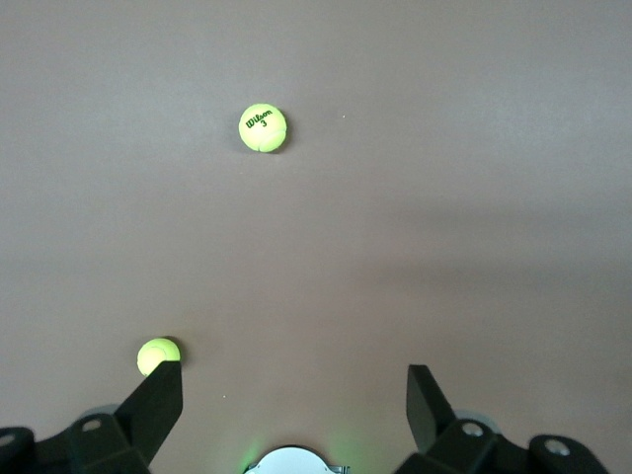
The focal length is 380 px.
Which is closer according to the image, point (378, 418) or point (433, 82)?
point (433, 82)

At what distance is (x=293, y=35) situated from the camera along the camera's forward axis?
56.4 cm

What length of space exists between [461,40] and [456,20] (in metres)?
0.030

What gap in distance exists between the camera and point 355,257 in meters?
0.635

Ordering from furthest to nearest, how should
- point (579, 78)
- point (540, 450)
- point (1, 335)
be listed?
1. point (1, 335)
2. point (579, 78)
3. point (540, 450)

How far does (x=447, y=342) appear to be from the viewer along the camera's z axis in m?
0.666

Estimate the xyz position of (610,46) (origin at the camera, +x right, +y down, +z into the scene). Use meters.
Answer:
(0.431, -0.288, 0.563)

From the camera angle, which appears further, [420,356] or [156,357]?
[420,356]

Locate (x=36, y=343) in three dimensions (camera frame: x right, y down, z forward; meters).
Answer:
(-0.504, 0.182, 0.676)

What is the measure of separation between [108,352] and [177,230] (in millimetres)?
263

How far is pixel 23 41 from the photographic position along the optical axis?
1.871 ft

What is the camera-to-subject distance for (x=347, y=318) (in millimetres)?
659

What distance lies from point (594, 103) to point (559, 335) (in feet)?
1.259

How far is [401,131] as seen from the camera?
0.592m

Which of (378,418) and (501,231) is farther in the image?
(378,418)

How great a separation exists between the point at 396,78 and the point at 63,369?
2.493 ft

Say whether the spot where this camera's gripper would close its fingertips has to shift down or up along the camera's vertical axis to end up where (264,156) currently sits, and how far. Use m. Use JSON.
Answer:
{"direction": "up", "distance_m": 0.196}

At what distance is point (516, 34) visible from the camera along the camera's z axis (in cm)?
56.0

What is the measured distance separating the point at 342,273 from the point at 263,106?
28.9 cm

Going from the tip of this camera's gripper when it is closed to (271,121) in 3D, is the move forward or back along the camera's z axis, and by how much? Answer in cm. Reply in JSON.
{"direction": "forward", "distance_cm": 37.2}

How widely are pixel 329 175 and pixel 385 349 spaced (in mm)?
317

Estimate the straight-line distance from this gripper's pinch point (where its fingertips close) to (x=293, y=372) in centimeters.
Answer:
54.7

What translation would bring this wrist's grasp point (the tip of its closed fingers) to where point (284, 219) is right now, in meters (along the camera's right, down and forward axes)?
(-0.045, -0.097, 0.459)

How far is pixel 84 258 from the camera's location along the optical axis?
2.104 ft

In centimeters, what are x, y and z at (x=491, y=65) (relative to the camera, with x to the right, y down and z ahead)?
(25.9, -26.4, 57.0)

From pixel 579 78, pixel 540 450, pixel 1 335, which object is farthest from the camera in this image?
pixel 1 335

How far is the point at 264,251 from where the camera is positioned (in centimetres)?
63.5
